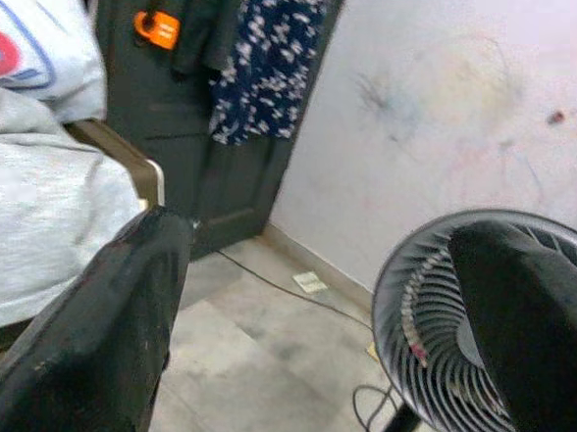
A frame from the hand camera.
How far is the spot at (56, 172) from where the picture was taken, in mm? 332 mm from the camera.
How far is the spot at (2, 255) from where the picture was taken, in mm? 300 mm from the camera.
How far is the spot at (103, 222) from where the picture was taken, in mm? 356 mm from the camera.
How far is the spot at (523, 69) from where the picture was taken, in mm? 1088 mm from the camera.
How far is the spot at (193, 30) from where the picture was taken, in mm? 905 mm from the camera.
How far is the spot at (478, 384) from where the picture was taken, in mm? 430 mm from the camera.
